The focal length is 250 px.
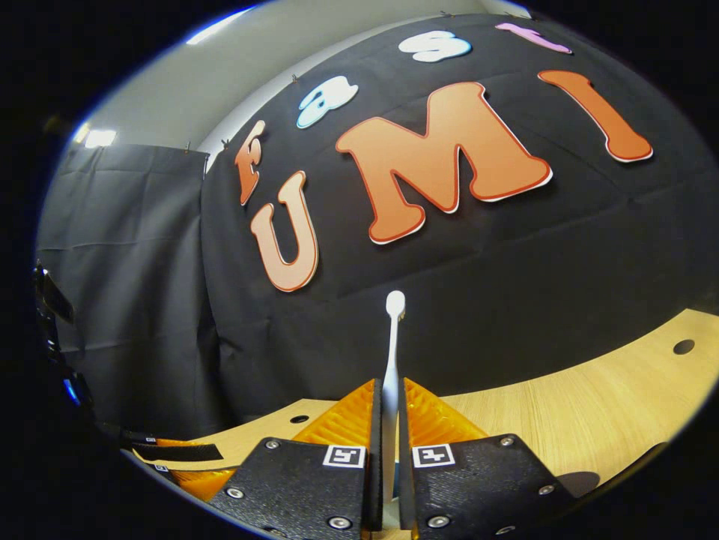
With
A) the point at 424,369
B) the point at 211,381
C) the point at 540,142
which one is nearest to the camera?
the point at 540,142

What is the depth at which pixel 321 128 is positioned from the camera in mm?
525

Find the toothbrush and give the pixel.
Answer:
(392, 352)

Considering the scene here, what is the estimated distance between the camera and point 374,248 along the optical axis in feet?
1.537

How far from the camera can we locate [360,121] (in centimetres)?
45.7

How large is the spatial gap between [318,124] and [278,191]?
239 mm

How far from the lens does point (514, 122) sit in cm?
28.6

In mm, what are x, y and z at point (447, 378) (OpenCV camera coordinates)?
(172, 248, 414)

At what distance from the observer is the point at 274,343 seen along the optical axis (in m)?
0.654

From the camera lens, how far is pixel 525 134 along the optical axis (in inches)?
11.03

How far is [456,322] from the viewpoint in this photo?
39.8 cm

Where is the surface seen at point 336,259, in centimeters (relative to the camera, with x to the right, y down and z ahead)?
(-5.0, -2.5, 51.9)

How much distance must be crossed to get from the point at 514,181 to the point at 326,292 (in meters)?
0.464

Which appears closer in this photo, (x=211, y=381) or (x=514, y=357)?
(x=514, y=357)

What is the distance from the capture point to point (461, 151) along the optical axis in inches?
13.75

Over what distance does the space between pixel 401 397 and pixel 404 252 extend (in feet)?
1.150

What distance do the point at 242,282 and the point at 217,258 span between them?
0.151 meters

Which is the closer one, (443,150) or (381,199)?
(443,150)
